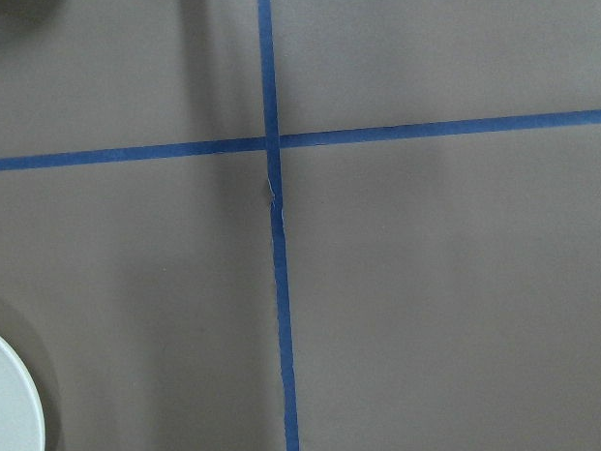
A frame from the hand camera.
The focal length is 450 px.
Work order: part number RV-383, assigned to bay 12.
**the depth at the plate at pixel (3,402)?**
13.5 inches

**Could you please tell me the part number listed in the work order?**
The part number listed in the work order is RV-383.

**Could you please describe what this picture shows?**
The picture shows a plain greyish surface crossed by two blue lines, with part of a white rounded object at the lower left and a dark shape in the upper left corner.

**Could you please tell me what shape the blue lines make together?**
A cross

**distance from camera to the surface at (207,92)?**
13.4 inches

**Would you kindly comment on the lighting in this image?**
The lighting is rather dim, with soft shadows falling across the surface.

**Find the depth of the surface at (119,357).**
13.5 inches

